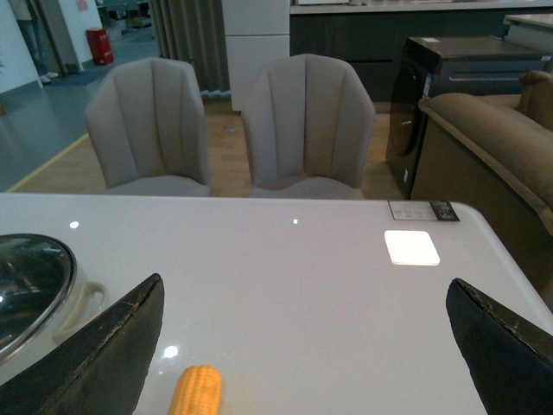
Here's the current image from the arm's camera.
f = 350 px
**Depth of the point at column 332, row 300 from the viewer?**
54.7 cm

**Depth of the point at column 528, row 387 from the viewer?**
7.2 cm

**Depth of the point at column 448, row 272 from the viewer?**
60.0 cm

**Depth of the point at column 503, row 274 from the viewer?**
59.7 cm

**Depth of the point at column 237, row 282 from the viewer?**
58.5 cm

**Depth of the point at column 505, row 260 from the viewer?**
62.6 cm

